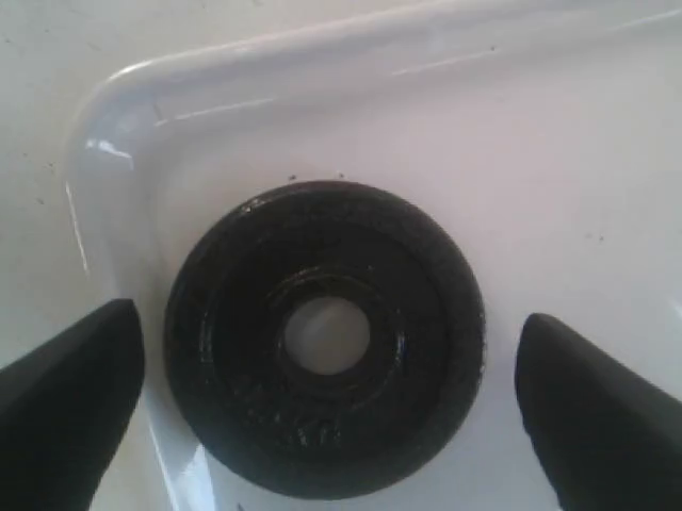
From the lens, the black plate at pixel (325,335) is about 14.4 cm away.
The camera is separated from the white tray at pixel (268,75) by 15.0 cm.
From the viewpoint of this photo, pixel (180,306) is 13.6 cm away.
Measured in 3D, the distance from the black plate at pixel (325,335) to pixel (180,306) is 3.9 cm.
Looking through the camera, pixel (318,247) is about 13.8 cm away.
